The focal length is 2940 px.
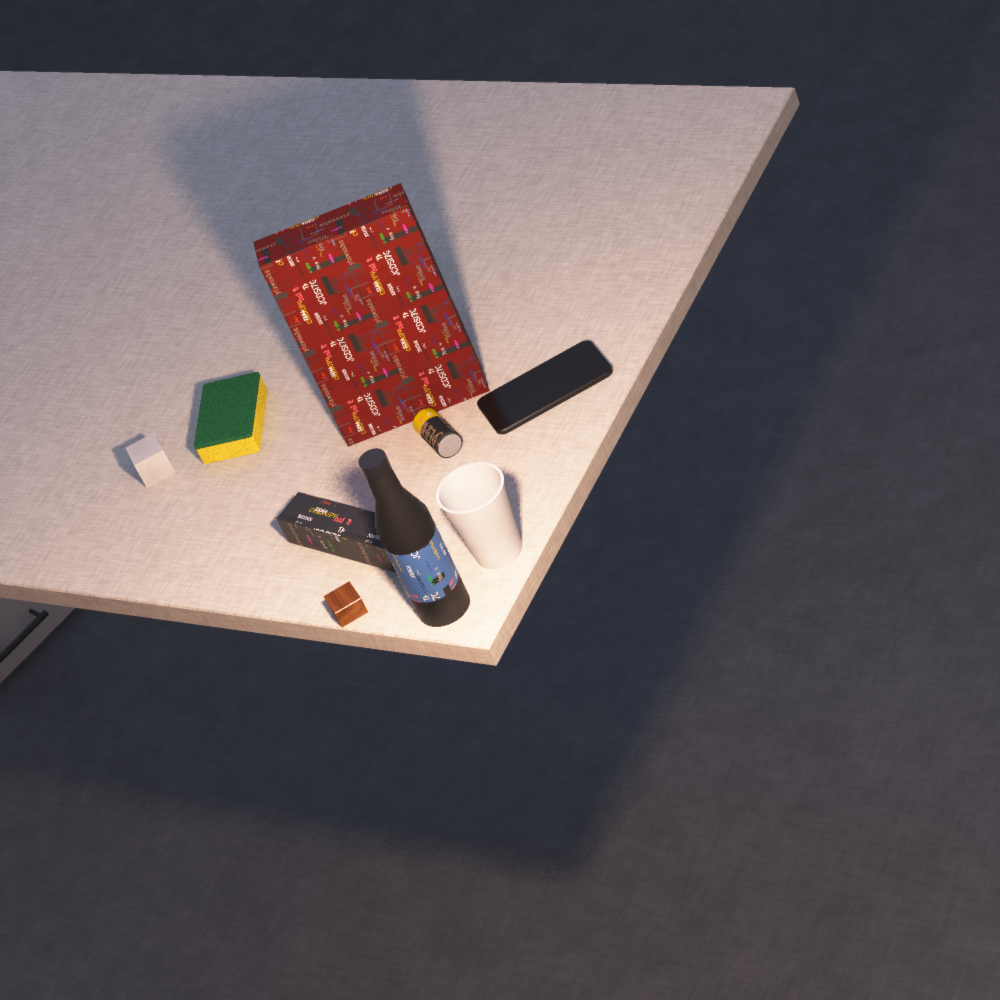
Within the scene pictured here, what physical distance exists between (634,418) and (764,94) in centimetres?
105.2

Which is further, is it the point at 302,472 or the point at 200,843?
the point at 200,843

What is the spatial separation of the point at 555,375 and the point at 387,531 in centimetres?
40.3

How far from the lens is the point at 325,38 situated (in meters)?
5.71

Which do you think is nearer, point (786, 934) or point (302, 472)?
point (302, 472)

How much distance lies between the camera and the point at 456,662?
4.39m

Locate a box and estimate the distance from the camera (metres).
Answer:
(371, 314), 3.332 metres

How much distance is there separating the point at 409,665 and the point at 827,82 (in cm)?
138.1

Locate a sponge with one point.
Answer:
[231, 418]

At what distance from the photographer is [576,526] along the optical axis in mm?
4514

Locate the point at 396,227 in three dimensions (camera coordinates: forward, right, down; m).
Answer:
(3.263, -0.115, -0.302)

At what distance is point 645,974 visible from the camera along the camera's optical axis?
3.87m

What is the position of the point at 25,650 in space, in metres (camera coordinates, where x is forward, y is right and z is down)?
(4.693, -0.756, 0.240)

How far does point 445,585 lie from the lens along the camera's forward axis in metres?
3.15

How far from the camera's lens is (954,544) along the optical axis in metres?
4.23

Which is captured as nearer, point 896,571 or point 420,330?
point 420,330

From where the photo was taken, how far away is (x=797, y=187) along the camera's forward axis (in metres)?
4.92

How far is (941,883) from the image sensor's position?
3.82m

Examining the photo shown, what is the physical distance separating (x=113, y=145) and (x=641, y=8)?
164.3 cm
